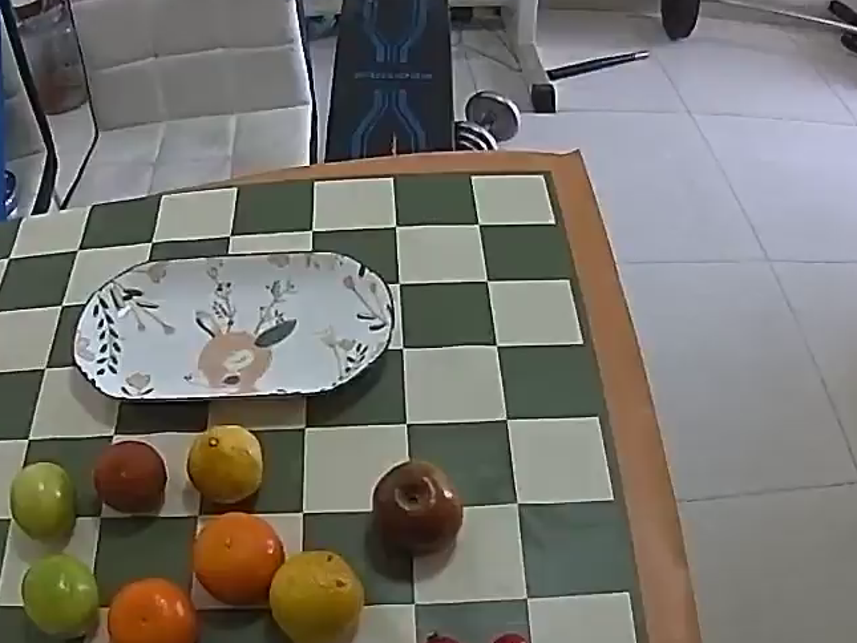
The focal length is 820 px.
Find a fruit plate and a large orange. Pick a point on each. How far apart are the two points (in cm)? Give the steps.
Fruit plate: at (308, 318), depth ≈ 71.0 cm
Large orange: at (234, 546), depth ≈ 55.2 cm
Difference across the image ≈ 18.4 cm
Depth difference = 71.0 − 55.2 = 15.8 cm
Distance = √(difference across the image² + depth difference²) = √(18.4² + 15.8²) = 24.3 cm
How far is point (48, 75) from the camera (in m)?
2.17
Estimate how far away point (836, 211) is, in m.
1.83
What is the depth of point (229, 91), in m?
1.36
